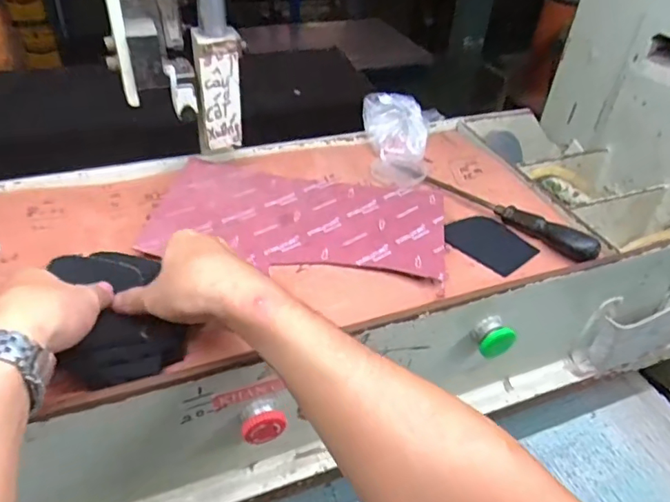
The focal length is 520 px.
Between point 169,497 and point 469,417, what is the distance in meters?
0.339

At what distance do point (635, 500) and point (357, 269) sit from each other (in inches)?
18.30

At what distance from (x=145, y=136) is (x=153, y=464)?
3.518 feet

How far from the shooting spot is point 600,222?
69.6 cm

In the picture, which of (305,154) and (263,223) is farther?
(305,154)

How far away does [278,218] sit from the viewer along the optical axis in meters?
0.578

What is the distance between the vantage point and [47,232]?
1.831ft

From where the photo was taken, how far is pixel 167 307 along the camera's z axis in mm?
376

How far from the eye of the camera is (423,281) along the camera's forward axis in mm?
517

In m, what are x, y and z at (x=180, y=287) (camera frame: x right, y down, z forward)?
(-0.109, 0.026, 0.367)

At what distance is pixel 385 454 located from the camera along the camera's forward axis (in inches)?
11.95

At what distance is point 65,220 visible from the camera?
0.573 m

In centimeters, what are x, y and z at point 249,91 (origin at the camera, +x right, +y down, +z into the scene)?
(-27.5, -51.1, 165.7)

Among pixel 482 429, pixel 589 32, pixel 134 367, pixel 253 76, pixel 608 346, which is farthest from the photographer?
pixel 253 76

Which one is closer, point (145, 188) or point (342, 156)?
point (145, 188)

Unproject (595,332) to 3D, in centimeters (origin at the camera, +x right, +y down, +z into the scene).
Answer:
(31.4, 9.8, 62.3)

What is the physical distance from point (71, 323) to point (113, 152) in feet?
3.832

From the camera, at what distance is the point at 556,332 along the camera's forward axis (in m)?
0.715

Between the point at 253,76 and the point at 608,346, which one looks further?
the point at 253,76

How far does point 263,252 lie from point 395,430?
27.7cm

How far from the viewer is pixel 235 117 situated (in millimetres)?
592

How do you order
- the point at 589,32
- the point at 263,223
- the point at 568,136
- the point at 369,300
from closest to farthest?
1. the point at 369,300
2. the point at 263,223
3. the point at 589,32
4. the point at 568,136

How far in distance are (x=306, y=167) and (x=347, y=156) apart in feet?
0.213
